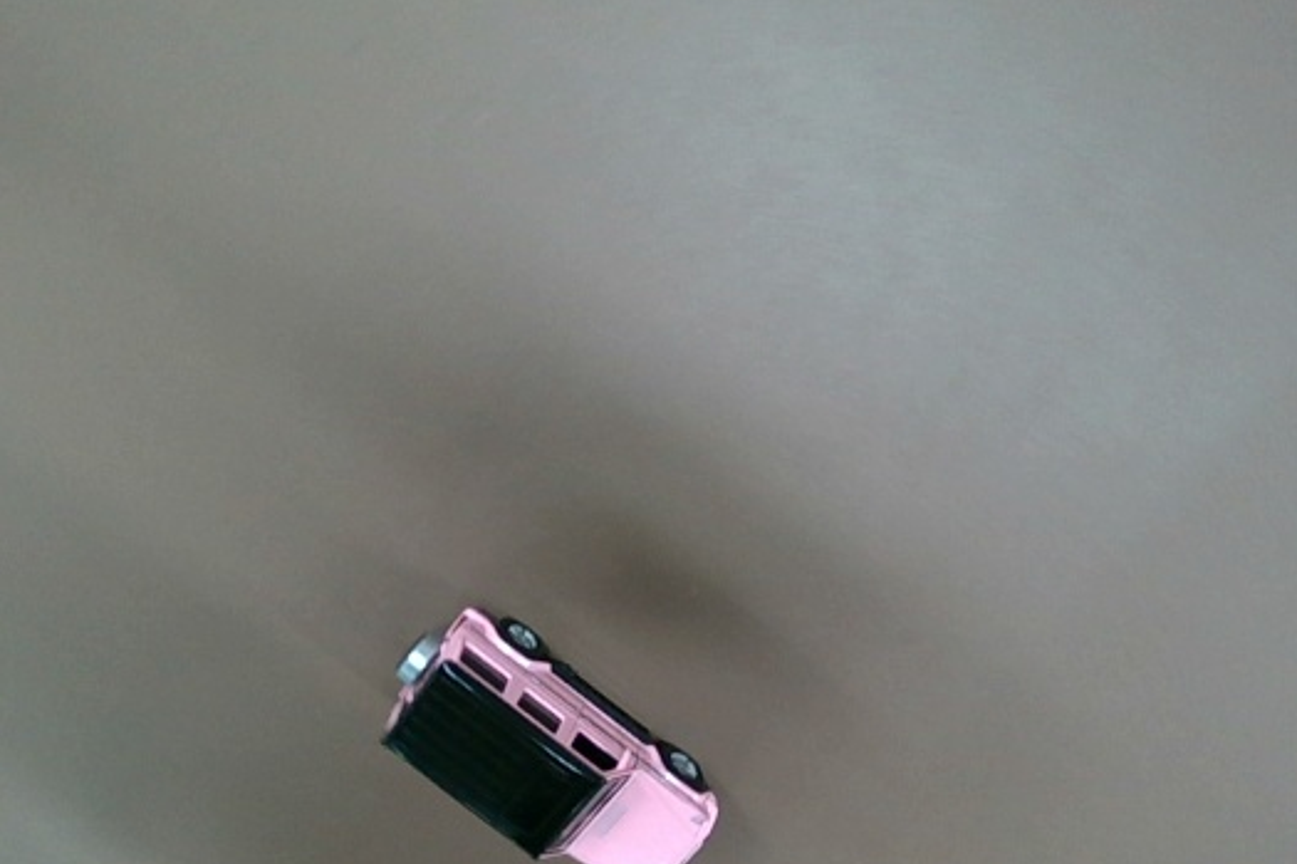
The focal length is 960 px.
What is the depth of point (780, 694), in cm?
36.8
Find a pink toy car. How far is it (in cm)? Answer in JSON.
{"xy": [496, 719], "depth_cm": 33.3}
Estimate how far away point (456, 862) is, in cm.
40.2
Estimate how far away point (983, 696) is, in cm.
35.8
